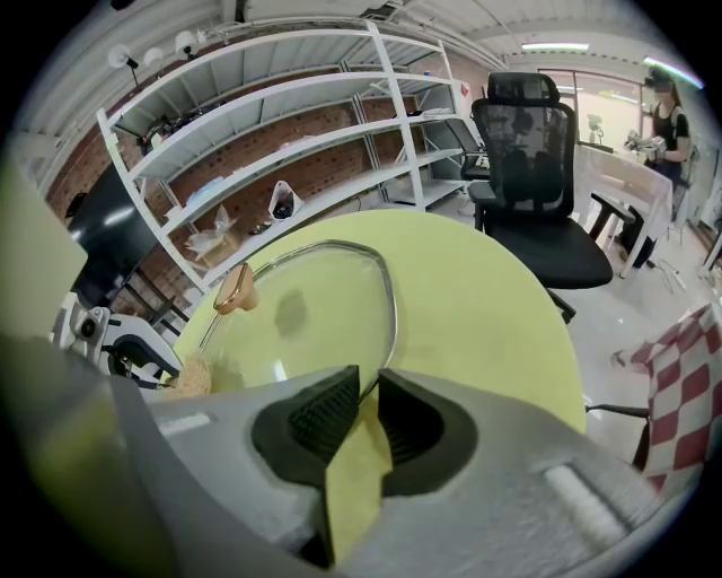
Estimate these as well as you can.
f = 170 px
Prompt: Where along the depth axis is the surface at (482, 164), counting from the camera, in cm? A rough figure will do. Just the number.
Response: 145

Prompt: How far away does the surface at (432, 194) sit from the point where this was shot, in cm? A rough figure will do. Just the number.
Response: 185

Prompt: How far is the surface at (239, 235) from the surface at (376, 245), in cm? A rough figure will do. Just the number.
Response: 147

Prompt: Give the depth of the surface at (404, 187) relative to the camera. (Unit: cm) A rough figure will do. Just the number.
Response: 221

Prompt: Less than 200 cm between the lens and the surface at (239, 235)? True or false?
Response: True

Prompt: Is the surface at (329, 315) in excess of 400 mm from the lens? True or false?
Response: False

